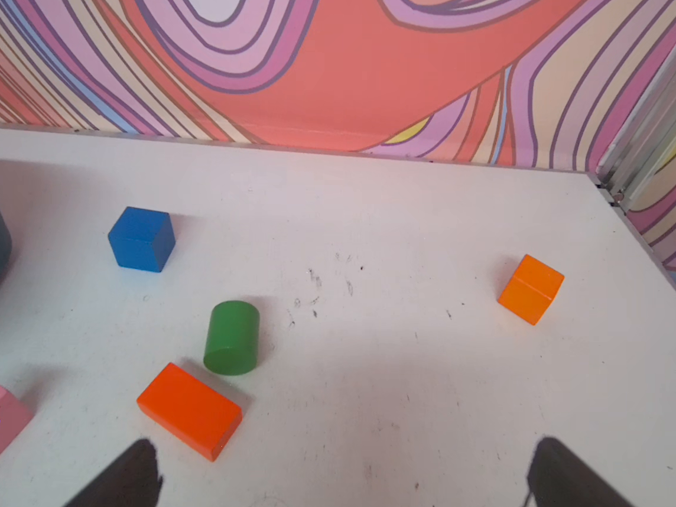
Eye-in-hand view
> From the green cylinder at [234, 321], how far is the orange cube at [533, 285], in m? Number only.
0.204
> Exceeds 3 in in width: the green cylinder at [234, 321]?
no
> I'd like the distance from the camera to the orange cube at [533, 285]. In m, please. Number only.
0.280
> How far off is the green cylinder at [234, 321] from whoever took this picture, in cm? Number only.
23.2
